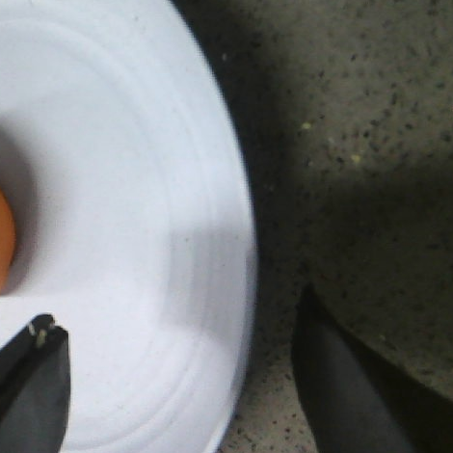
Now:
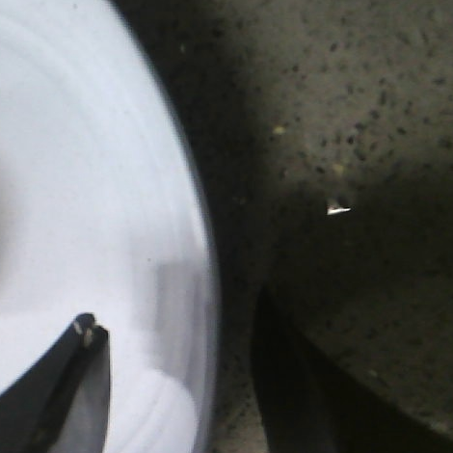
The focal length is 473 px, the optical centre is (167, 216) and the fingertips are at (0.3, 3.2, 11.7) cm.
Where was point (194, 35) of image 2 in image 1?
[234, 46]
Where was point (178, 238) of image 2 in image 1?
[215, 218]
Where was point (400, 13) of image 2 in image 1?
[409, 30]
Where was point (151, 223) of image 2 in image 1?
[191, 206]
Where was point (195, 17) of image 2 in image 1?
[236, 32]
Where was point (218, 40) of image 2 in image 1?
[255, 50]
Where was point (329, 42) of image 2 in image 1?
[350, 53]
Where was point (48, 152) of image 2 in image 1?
[100, 145]
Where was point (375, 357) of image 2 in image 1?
[384, 322]
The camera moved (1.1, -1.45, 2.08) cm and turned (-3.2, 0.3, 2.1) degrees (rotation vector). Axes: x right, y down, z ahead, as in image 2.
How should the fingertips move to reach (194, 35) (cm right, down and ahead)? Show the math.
Same point in image 1: (234, 46)
Lens distortion: small
Corrected for the turn = (234, 46) rotated by (3.2, -0.3, -2.1) degrees = (226, 13)
Parallax in x = 226 − 194 = 32 px
Pixels from centre = 226 − 167 = 59 px
Depth = (focal length × move right − pixels from centre × move ahead) / parallax = (473 × 1.1 − 59 × 2.08) / 32 = (520.3 − 122.72) / 32 = 397.58 / 32 = 12.4 cm
Right of the camera = (x − centre x) × depth / focal length = (194 − 167) × 12.4 / 473 = 0.7 cm
Down from the camera = (y − centre y) × depth / focal length = (35 − 216) × 12.4 / 473 = -4.7 cm
Offset = (right, down, depth) − fingertips = (0.7, -4.7, 12.4) − (0.3, 3.2, 11.7) = (0.4, -7.9, 0.7) cm
Would the fingertips close on that exact spot? no
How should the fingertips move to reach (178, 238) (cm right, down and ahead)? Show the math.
Same point in image 1: (215, 218)
Lens distortion: small
Corrected for the turn = (215, 218) rotated by (3.2, -0.3, -2.1) degrees = (212, 190)
Parallax in y = 190 − 238 = -48 px
Pixels from centre = 190 − 216 = -26 px
Depth = (focal length × move down − pixels from centre × move ahead) / parallax = (473 × (-1.45) − (-26) × 2.08) / (-48) = (-685.85 − (-54.08)) / (-48) = -631.77 / (-48) = 13.2 cm
Right of the camera = (x − centre x) × depth / focal length = (178 − 167) × 13.2 / 473 = 0.3 cm
Down from the camera = (y − centre y) × depth / focal length = (238 − 216) × 13.2 / 473 = 0.6 cm
Offset = (right, down, depth) − fingertips = (0.3, 0.6, 13.2) − (0.3, 3.2, 11.7) = (0.0, -2.6, 1.5) cm
Would the fingertips close on that exact spot? no
